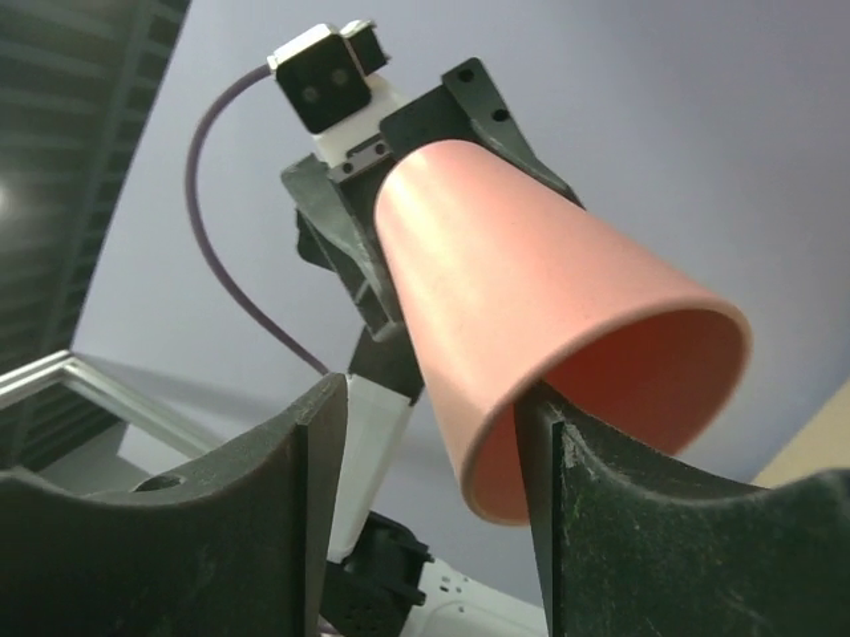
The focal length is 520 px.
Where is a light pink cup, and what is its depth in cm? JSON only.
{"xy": [523, 291], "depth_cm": 13.0}
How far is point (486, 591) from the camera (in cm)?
47.9
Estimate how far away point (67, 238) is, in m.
2.80
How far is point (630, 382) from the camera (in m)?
0.17
